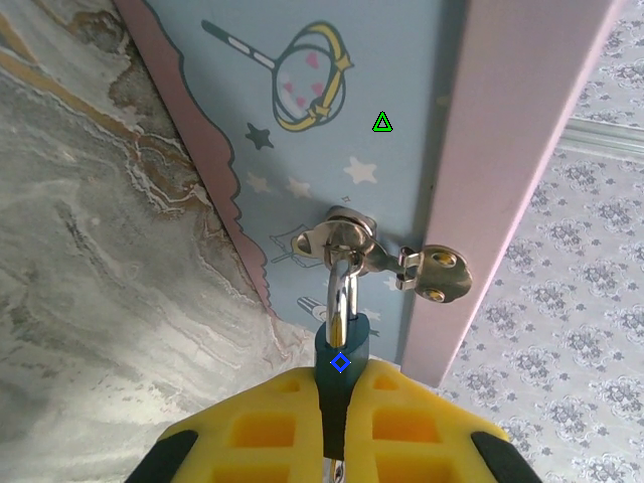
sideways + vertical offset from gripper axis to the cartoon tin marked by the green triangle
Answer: 8 mm to the right and 62 mm up.
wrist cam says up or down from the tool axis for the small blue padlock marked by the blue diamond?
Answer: Should be up.
